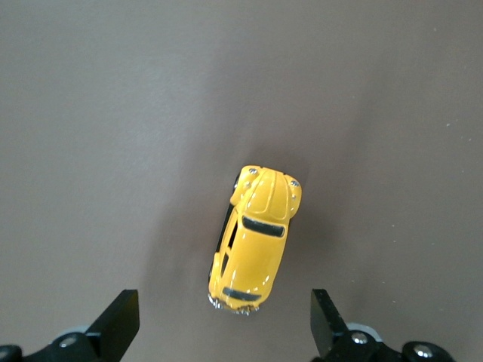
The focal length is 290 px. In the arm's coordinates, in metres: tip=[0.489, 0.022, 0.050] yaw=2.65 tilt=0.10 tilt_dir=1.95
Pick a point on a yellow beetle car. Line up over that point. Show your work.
Yellow beetle car: at (254, 240)
Spot straight below the gripper: (224, 269)
Offset right in the picture ≈ 0.020 m
Offset up in the picture ≈ 0.021 m
Picture right, in the arm's axes = (cos(yaw), sin(yaw)) = (cos(2.65), sin(2.65)) = (-0.882, 0.472)
Picture up, in the arm's axes = (-sin(yaw), cos(yaw)) = (-0.472, -0.882)
Move = offset right · picture right + offset up · picture up = 0.020 · (-0.882, 0.472) + 0.021 · (-0.472, -0.882) = (-0.028, -0.009) m
Goal = tip + move = (0.489, 0.022) + (-0.028, -0.009) = (0.461, 0.013) m
Length of the move = √((-0.028)² + (-0.009)²) = 0.029 m
Lined up before the move (within 0.02 m)? 0.029 ≥ 0.02, so no
